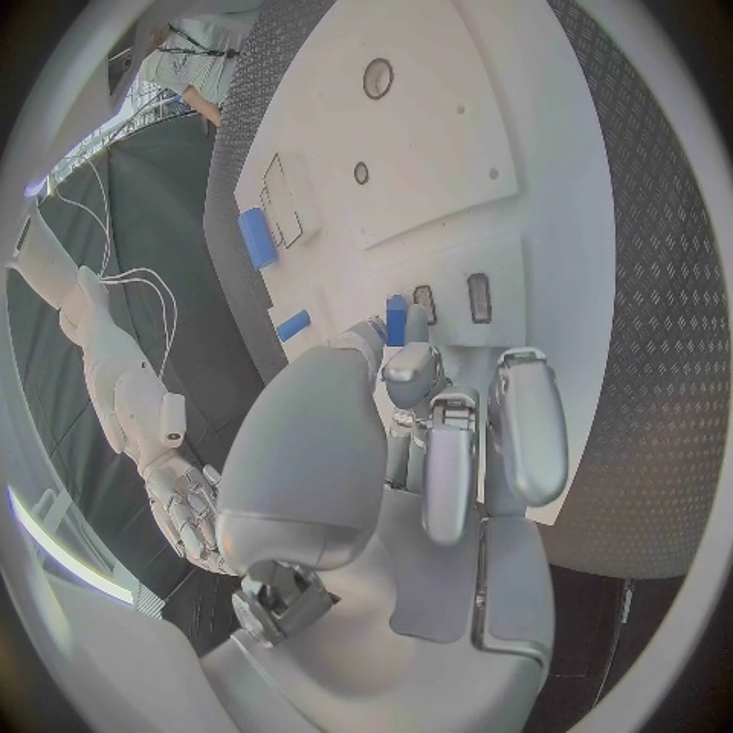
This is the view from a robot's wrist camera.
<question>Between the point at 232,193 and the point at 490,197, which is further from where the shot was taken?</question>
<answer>The point at 232,193.</answer>
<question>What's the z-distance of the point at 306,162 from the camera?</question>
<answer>14.2cm.</answer>
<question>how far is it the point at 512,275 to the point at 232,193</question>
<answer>40.5cm.</answer>
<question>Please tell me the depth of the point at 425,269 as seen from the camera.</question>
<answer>12.3cm.</answer>
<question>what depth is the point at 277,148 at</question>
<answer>15.6cm.</answer>
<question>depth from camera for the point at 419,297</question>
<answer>13.3cm.</answer>
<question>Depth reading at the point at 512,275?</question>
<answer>8.9cm.</answer>
